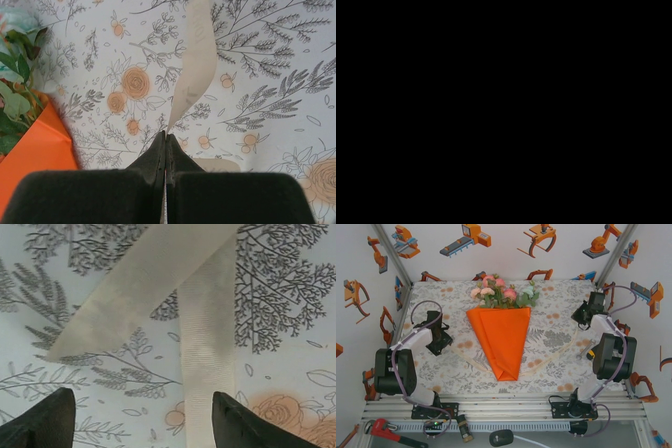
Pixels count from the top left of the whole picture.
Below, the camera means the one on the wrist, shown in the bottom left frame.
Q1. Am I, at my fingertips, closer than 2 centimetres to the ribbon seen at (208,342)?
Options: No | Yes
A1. No

